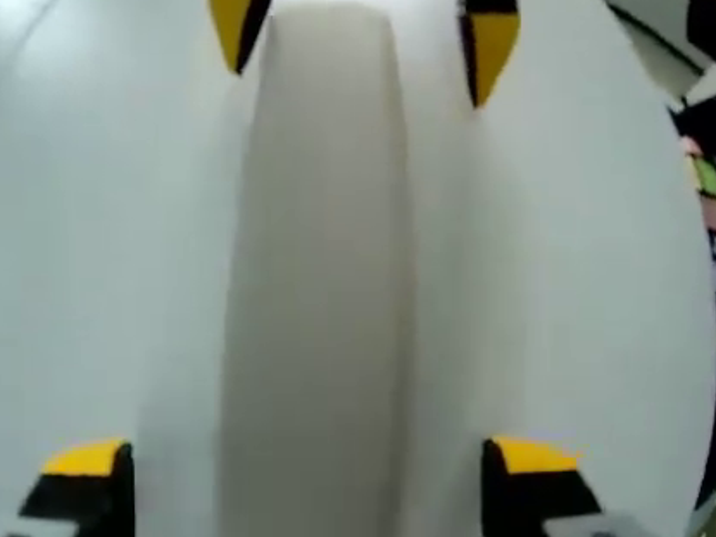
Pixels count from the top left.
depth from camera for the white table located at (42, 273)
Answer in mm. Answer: 123 mm
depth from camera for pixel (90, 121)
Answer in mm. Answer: 147 mm
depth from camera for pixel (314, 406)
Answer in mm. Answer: 120 mm
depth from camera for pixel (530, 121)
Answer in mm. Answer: 164 mm
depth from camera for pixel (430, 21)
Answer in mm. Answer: 181 mm
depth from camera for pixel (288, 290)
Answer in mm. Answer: 130 mm
